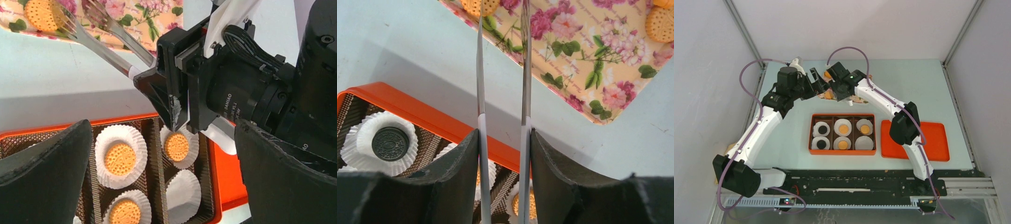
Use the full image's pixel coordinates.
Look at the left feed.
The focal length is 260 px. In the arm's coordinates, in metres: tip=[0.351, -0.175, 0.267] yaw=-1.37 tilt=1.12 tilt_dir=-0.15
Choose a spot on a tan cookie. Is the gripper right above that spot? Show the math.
Tan cookie: pixel (42, 13)
Going straight down, the gripper lands at: (57, 126)
Gap right in the picture ≈ -0.029 m
Gap up in the picture ≈ 0.152 m
Picture right, in the arm's axes = (cos(yaw), sin(yaw)) = (cos(-1.37), sin(-1.37)) = (0.199, -0.980)
Picture up, in the arm's axes = (-sin(yaw), cos(yaw)) = (0.980, 0.199)
Move = gap right × picture right + gap up × picture up = -0.029 × (0.199, -0.980) + 0.152 × (0.980, 0.199) = (0.143, 0.059) m
Target = tip + move = (0.351, -0.175) + (0.143, 0.059) = (0.494, -0.116) m
Distance to move = √(0.143² + 0.059²) = 0.155 m
Lined up (within 0.02 m)? 0.155 ≥ 0.02, so no
